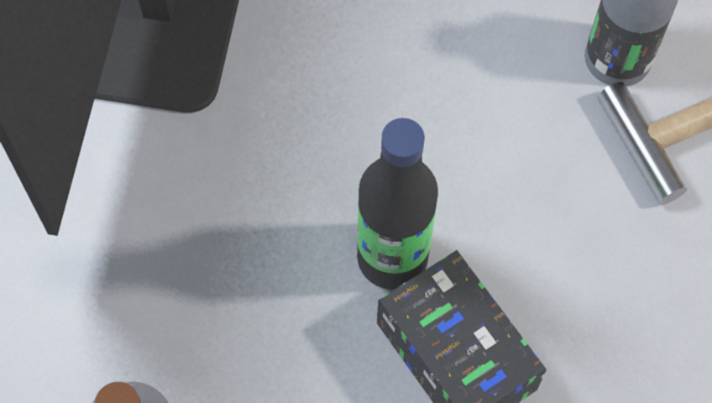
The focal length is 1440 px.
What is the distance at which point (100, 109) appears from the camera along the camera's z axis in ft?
4.12

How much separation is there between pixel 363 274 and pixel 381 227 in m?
0.13

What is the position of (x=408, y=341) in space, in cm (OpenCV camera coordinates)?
(4.1, 10.8, 111.3)

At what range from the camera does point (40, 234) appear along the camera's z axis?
3.970 feet

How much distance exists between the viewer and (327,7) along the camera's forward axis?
51.12 inches

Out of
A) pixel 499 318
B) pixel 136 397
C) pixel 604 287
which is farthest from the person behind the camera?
pixel 604 287

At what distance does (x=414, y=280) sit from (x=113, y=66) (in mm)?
341

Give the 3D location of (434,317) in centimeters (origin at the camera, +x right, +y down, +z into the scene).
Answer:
(6.1, 9.1, 112.0)

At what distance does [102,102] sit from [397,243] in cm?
32.5

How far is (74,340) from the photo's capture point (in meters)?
1.17

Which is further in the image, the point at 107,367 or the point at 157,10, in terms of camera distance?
the point at 157,10

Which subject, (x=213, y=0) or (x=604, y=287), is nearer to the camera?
(x=604, y=287)

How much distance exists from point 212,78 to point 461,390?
36.4 cm

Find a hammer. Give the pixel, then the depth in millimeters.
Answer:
(654, 138), 1222 millimeters

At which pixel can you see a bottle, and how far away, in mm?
(396, 208), 1051 mm

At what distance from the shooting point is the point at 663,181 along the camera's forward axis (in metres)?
1.21

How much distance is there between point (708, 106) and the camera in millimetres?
1234

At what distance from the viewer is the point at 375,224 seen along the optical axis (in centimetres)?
107.5

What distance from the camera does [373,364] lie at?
116.8 centimetres
